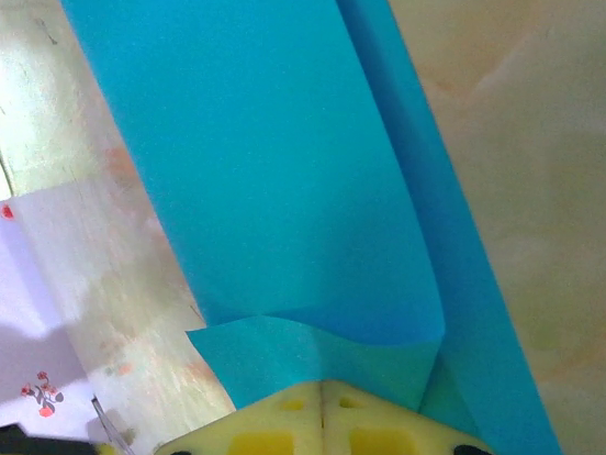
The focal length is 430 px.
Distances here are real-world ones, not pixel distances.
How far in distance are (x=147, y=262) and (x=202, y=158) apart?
8.4 cm

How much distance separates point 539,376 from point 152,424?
12.38 inches

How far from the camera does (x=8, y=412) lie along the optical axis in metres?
0.623

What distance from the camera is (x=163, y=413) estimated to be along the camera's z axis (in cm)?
25.7

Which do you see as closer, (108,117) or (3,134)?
(108,117)

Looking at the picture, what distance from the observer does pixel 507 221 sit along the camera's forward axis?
0.049 metres

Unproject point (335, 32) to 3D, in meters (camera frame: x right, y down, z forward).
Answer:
(0.004, -0.026, 0.058)

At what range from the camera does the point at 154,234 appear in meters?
0.148

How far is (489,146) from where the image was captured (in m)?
0.048

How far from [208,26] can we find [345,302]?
5.6 centimetres

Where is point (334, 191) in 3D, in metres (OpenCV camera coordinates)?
(0.005, -0.006, 0.070)

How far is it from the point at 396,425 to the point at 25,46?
0.216 meters

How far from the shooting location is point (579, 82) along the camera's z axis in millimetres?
39

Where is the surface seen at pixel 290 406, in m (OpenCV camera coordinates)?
(-0.002, 0.033, 0.079)

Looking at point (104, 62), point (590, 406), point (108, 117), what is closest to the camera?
point (590, 406)

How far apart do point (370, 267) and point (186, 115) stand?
2.17 inches

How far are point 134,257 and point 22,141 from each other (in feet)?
0.594

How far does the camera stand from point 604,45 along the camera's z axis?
0.120ft

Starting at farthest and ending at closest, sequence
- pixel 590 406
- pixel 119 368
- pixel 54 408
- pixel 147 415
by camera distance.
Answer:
pixel 54 408 → pixel 119 368 → pixel 147 415 → pixel 590 406

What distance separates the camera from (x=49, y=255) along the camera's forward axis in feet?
1.347

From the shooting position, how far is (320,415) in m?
0.073

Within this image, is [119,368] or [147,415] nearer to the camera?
[147,415]

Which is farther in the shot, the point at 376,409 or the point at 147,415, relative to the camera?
the point at 147,415
